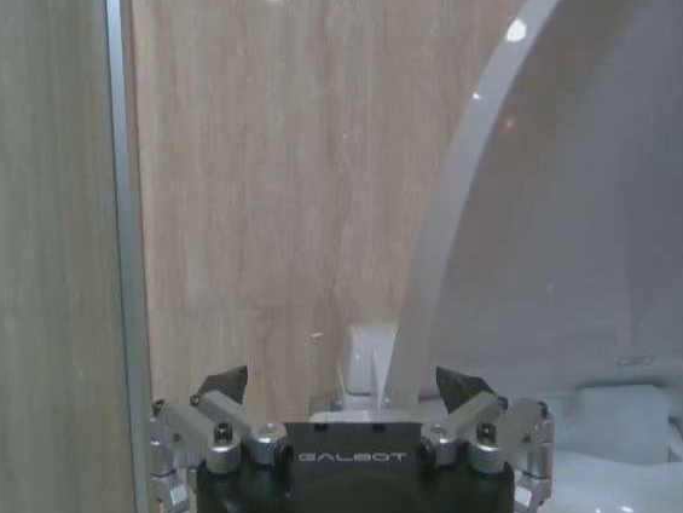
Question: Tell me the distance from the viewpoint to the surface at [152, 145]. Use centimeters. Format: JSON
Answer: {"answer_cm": 74.2}

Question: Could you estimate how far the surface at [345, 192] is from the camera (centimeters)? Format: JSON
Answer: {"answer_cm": 77.9}

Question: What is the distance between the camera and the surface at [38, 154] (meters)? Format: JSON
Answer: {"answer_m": 0.658}

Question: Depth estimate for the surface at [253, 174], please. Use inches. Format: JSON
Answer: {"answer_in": 29.9}

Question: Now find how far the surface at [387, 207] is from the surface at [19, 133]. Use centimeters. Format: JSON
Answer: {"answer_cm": 66.3}

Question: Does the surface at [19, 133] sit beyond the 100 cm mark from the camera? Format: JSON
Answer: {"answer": false}

